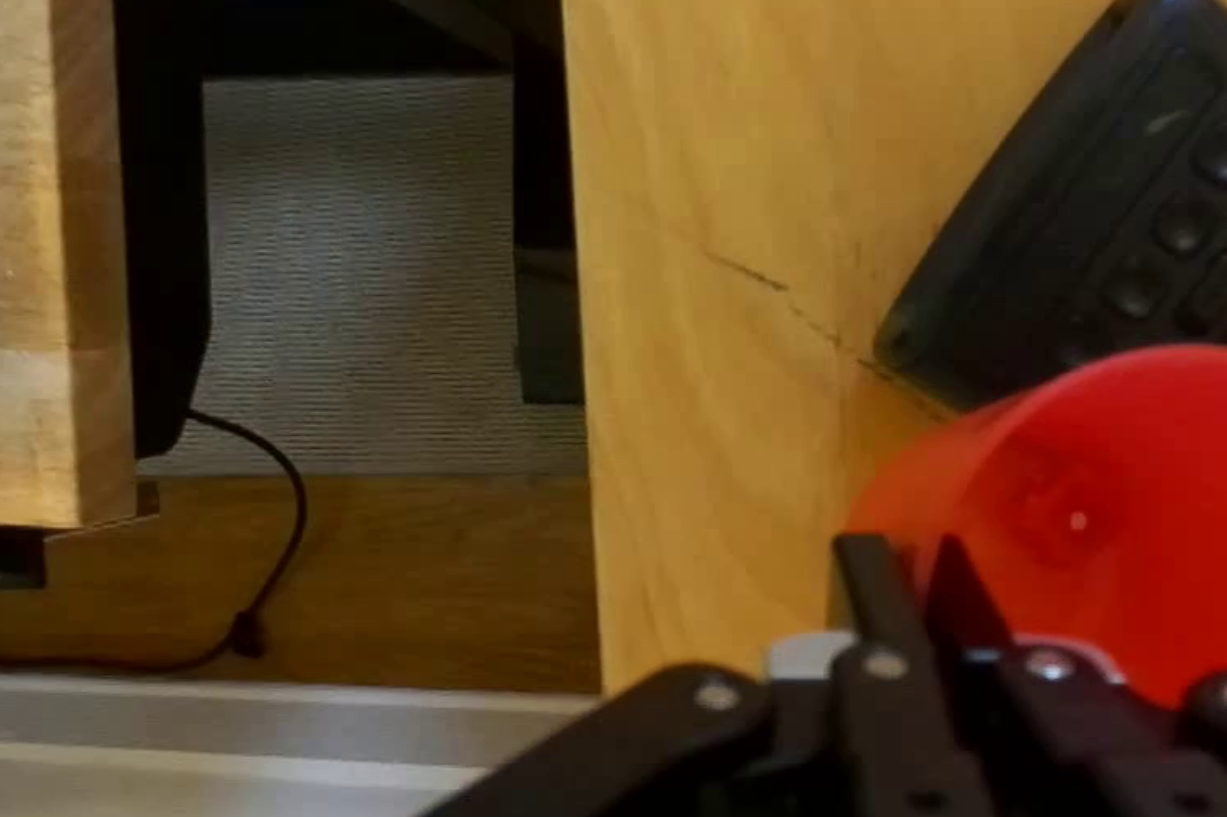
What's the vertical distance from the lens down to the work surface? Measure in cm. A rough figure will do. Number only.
30
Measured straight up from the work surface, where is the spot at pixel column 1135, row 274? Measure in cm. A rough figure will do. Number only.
4
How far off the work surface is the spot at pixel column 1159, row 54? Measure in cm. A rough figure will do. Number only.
4
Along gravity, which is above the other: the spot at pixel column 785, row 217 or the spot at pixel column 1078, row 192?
spot at pixel column 1078, row 192
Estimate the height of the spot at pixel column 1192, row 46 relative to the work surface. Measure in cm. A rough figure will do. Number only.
4
